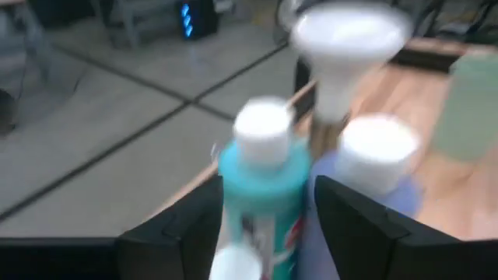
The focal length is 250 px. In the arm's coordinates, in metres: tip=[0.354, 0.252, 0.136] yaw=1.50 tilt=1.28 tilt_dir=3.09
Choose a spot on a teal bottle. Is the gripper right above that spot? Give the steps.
Teal bottle: pixel (261, 186)
Where the gripper would land: (274, 214)
Offset right in the image ~ -0.006 m
Offset up in the image ~ 0.008 m
Image right, in the arm's axes = (cos(yaw), sin(yaw)) = (cos(1.50), sin(1.50)) = (0.071, 0.997)
Image up, in the arm's axes = (-sin(yaw), cos(yaw)) = (-0.997, 0.071)
Move = offset right * image right + offset up * image up = -0.006 * (0.071, 0.997) + 0.008 * (-0.997, 0.071) = (-0.008, -0.005) m
Goal = tip + move = (0.354, 0.252) + (-0.008, -0.005) = (0.346, 0.247) m
Length of the move = sqrt((-0.008)**2 + (-0.005)**2) = 0.009 m
Lined up (within 0.02 m)? 0.009 < 0.02, so yes
